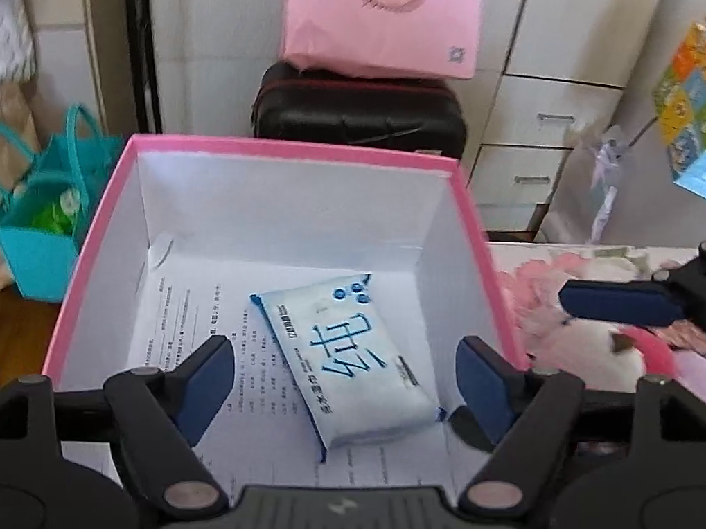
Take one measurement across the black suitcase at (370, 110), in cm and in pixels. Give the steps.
Real span ≈ 34.9 cm
Edges: (256, 98), (464, 120)
Span in the image = sqrt((464 - 256)^2 + (120 - 98)^2) = 209 px
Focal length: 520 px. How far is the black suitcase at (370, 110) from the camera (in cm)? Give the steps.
Depth = focal length * real span / span in the image = 520 * 34.9 / 209 = 86.8 cm
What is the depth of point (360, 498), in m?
0.060
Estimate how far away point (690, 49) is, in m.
0.754
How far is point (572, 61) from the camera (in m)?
1.011
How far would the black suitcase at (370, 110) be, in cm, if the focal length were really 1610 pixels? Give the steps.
Depth = focal length * real span / span in the image = 1610 * 34.9 / 209 = 268.8 cm
